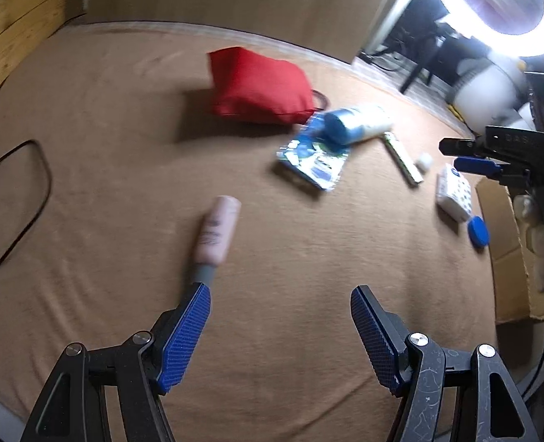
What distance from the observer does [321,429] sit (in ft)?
0.494

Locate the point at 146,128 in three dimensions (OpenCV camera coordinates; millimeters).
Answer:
(-128, -93, 223)

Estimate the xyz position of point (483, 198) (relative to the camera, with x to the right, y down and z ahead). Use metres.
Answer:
(0.365, -0.038, 0.326)

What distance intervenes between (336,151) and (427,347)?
23.4cm

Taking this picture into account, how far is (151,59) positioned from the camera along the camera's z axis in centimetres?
27.0

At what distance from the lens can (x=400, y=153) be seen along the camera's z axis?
0.979 ft

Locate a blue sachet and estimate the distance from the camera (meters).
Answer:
[314,160], 0.247 meters

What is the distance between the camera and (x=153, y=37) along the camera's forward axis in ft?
0.968

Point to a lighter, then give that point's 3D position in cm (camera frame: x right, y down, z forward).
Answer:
(403, 158), at (17.3, -8.2, 29.6)

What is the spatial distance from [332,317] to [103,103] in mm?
325

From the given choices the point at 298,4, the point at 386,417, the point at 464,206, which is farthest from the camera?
the point at 298,4

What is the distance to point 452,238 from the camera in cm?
27.6

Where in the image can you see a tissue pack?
(455, 191)

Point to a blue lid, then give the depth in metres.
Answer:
(478, 231), 0.284 metres

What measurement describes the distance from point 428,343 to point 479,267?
32.4 cm

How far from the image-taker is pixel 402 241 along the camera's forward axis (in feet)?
0.814

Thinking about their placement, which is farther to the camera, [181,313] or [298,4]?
[298,4]

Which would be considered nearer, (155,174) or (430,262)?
(155,174)

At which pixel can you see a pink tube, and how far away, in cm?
[215,236], 18.0 cm

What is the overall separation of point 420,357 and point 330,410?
0.487ft

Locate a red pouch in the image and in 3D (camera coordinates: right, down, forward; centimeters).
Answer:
(260, 87), at (-1.3, -13.1, 22.5)

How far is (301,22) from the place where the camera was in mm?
340

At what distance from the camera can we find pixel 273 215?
221mm
